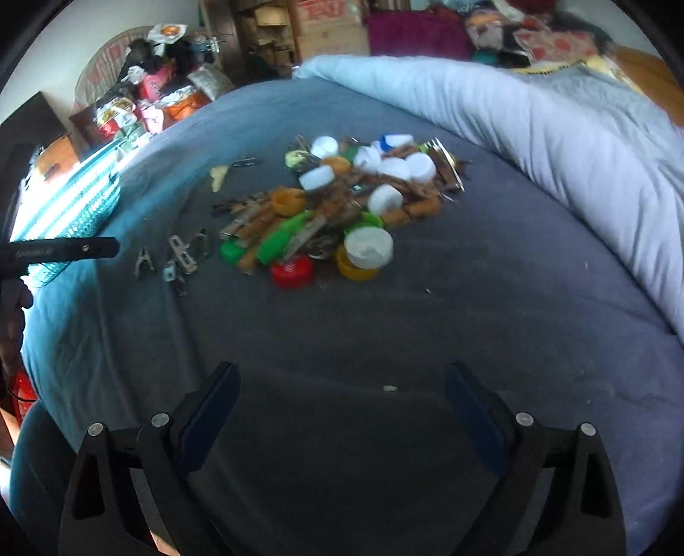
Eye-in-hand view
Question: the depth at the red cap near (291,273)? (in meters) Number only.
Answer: 0.174

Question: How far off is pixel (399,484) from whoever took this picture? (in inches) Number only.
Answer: 3.8

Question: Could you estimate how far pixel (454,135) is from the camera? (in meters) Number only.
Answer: 0.341

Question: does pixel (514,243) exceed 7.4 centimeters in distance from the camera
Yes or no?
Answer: yes

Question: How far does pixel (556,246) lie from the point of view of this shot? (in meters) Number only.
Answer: 0.176

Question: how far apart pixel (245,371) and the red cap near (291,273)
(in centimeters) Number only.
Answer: 7.1

